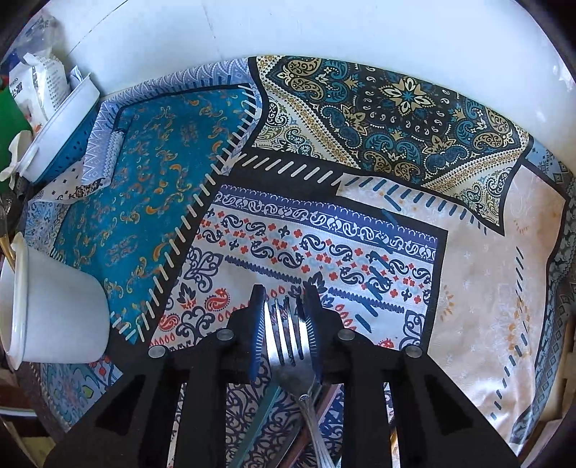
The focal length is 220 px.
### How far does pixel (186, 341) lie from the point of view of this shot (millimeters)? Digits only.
124

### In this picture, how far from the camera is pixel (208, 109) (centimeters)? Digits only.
20.2

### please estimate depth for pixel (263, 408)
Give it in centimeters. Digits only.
10.4

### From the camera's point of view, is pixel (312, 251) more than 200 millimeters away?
no

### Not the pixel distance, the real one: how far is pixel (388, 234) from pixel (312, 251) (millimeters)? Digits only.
52

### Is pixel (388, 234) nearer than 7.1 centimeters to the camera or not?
no

